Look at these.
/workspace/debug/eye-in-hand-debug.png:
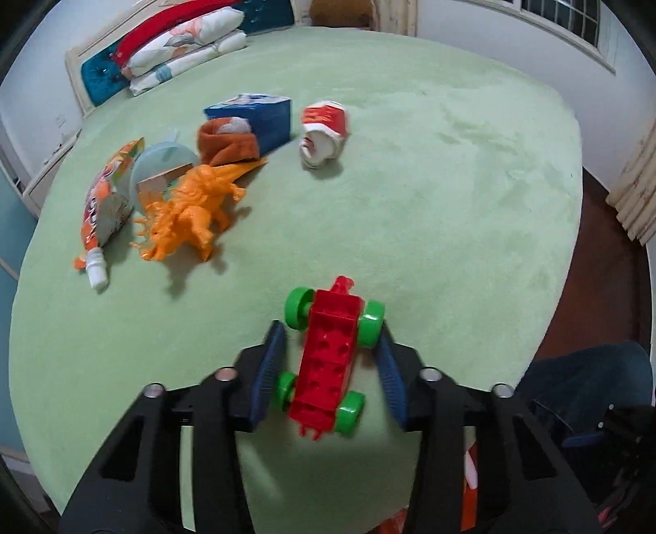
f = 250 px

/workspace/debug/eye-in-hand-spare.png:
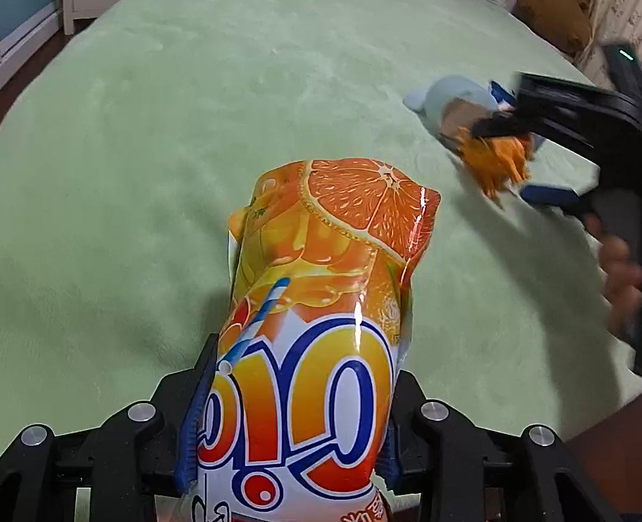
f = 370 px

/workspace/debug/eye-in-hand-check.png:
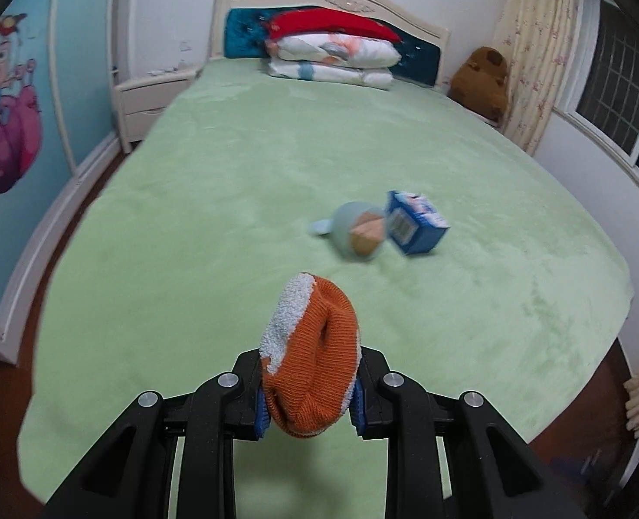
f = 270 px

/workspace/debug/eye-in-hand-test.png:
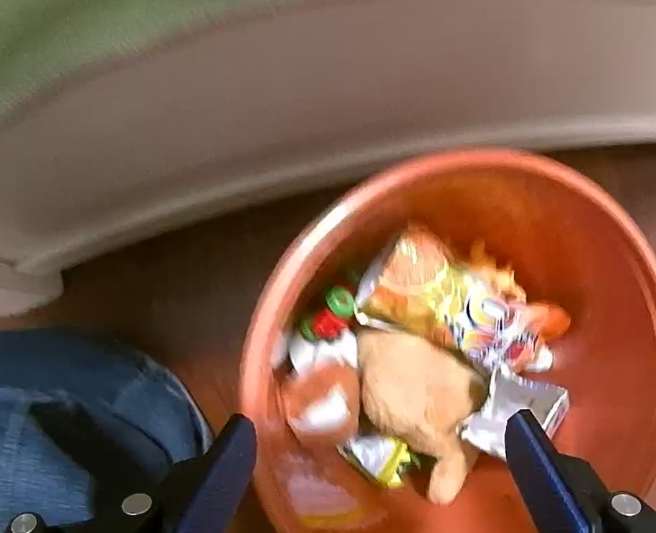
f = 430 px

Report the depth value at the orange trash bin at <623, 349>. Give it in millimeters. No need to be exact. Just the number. 221
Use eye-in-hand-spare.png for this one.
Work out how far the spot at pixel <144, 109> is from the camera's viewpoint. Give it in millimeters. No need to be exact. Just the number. 202
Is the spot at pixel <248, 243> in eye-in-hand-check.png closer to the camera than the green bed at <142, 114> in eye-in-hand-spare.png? No
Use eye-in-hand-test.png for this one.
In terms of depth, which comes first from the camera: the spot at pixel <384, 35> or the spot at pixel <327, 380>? spot at pixel <384, 35>
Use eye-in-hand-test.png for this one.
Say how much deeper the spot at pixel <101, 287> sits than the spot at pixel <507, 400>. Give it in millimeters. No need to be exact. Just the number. 165
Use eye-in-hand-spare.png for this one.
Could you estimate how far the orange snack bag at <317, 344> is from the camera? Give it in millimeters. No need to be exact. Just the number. 75
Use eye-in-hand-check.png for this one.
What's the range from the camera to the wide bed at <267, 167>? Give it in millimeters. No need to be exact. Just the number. 378
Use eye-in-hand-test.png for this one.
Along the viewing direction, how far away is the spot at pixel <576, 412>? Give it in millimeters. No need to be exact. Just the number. 256
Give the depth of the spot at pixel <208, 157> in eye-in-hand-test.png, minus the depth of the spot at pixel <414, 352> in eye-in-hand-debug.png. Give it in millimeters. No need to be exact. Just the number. 178
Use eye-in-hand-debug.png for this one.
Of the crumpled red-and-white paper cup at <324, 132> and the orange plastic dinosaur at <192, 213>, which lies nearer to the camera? orange plastic dinosaur
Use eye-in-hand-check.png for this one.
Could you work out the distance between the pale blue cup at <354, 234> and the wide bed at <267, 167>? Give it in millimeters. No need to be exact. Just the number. 200
